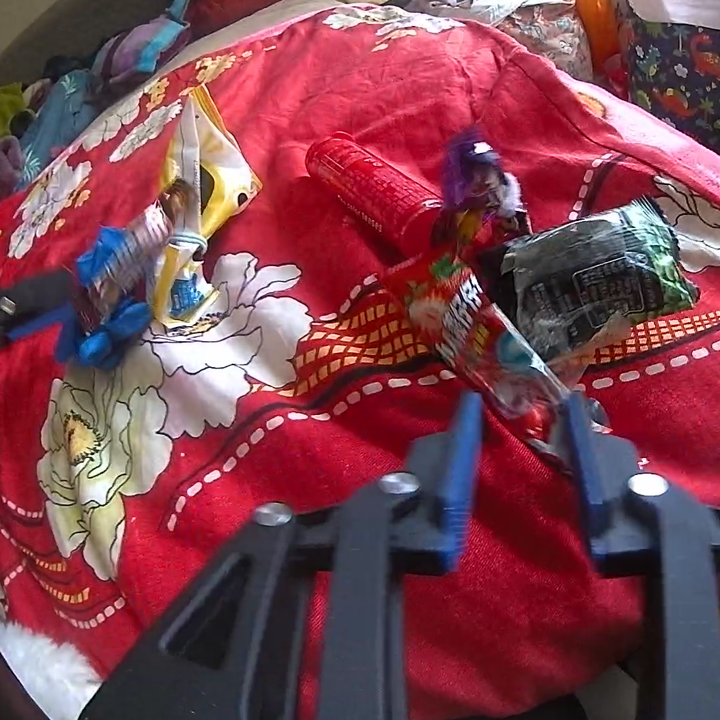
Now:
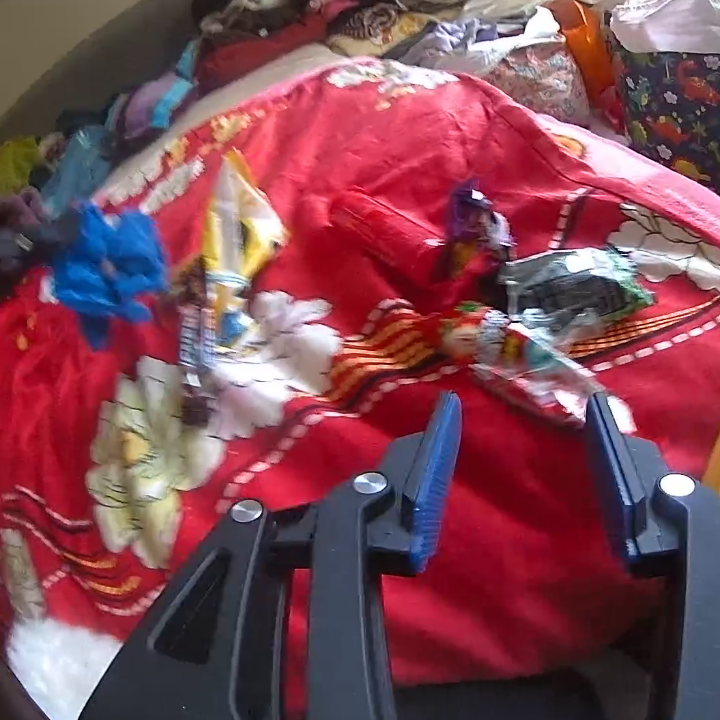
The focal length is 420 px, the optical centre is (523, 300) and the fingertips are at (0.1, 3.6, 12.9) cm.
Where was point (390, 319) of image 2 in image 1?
[374, 299]
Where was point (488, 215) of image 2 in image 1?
[497, 175]
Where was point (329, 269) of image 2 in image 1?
[303, 228]
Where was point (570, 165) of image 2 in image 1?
[593, 125]
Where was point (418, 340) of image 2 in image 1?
[407, 331]
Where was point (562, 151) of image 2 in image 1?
[585, 109]
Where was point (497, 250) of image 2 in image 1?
[509, 218]
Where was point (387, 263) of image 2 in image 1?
[372, 225]
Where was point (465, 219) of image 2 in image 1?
[469, 181]
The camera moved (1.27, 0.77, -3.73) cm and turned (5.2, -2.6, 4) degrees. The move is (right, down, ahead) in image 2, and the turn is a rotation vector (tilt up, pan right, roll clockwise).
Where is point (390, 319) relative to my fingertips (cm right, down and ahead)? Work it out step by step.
Match in image 1: (374, 299)
Lens distortion: small
Without the rotation = (374, 299) rotated by (-5.2, 2.6, -4) degrees = (396, 347)
Shift in y = 347 − 319 = 28 px
Pixels from centre = 347 − 300 = 47 px
Depth = (focal length × move down − pixels from centre × move ahead) ÷ shift = (420 × 0.77 − 47 × (-3.73)) ÷ 28 = (323.4 − (-175.31)) ÷ 28 = 498.71 ÷ 28 = 17.8 cm
Right of the camera ≈ -5.8 cm
Down from the camera ≈ 0.8 cm
Offset = (right, down, depth) − fingertips = (-5.8, 0.8, 17.8) − (0.1, 3.6, 12.9) = (-5.9, -2.8, 4.9) cm
If I closed now, would that point be between the fingertips? no
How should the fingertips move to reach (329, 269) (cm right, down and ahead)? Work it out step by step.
Match in image 1: (303, 228)
Lens distortion: too large to triangulate
Estimated depth ≈ 22.5 cm
Right of the camera ≈ -11.2 cm
Down from the camera ≈ -1.8 cm
Offset = (right, down, depth) − fingertips = (-11.2, -1.8, 22.5) − (0.1, 3.6, 12.9) = (-11.3, -5.4, 9.6) cm
If I closed now, would that point be between the fingertips? no
